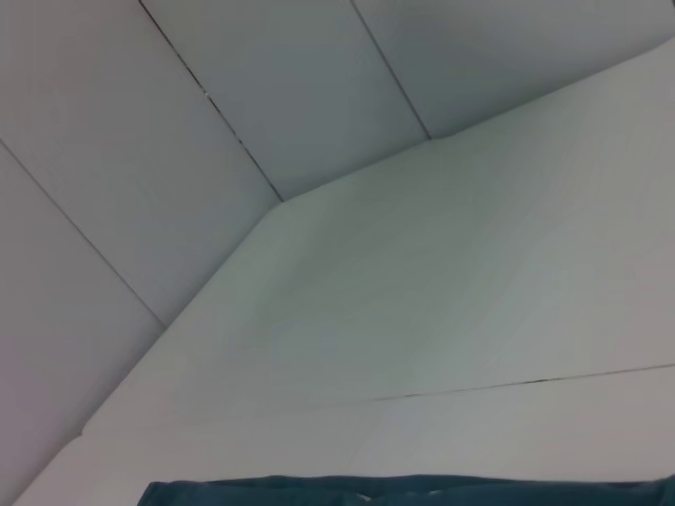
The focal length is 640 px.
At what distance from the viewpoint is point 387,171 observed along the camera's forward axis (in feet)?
3.449

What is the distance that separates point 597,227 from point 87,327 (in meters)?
0.762

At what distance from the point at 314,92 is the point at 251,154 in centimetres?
23.2

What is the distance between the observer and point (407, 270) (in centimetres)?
72.1

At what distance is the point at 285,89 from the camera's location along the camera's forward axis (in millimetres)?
1130

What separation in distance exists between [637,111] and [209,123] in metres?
0.779

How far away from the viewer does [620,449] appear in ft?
1.223

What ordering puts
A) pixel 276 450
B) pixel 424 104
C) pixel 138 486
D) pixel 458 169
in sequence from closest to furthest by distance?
pixel 276 450, pixel 138 486, pixel 458 169, pixel 424 104

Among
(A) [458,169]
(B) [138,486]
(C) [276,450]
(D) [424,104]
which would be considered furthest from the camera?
(D) [424,104]

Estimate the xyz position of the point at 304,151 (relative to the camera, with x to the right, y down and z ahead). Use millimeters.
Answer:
(-74, -197, 1201)

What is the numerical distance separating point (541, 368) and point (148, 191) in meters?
0.825

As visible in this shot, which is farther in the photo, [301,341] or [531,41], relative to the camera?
[531,41]

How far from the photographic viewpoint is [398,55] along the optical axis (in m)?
0.988

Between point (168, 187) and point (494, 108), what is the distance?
573 millimetres

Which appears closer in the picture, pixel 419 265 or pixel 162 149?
pixel 419 265

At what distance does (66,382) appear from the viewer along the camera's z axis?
3.132 feet

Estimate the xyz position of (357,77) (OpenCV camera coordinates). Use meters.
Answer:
(0.022, -0.291, 1.045)

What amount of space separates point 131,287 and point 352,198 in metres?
0.393

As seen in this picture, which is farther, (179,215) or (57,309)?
(179,215)

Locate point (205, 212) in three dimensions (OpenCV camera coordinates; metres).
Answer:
(-0.257, -0.081, 1.189)

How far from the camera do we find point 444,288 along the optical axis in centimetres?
63.8

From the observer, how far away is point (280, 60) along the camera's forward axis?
1098 mm

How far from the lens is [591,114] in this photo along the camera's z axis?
0.774 meters
